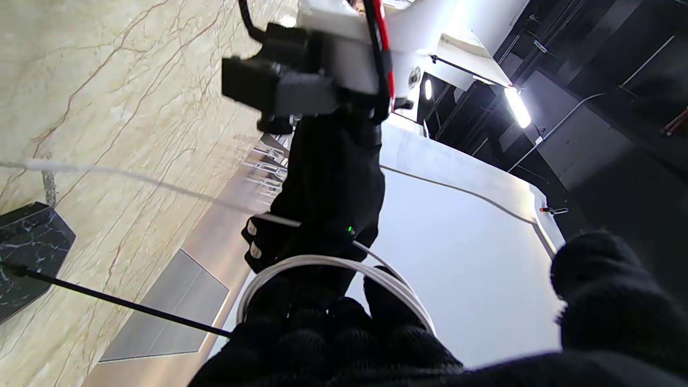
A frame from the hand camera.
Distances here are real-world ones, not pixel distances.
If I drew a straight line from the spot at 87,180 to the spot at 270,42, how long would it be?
The distance is about 245 mm.
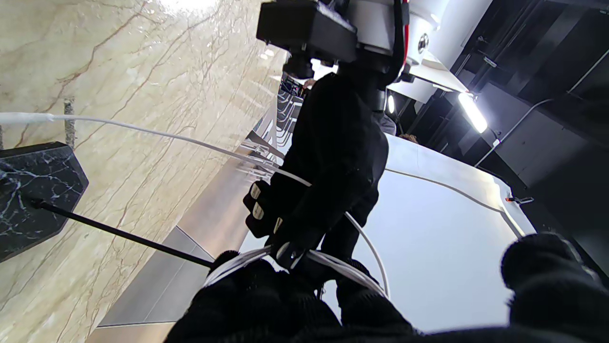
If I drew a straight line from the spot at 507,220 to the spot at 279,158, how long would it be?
The distance is about 1010 mm.
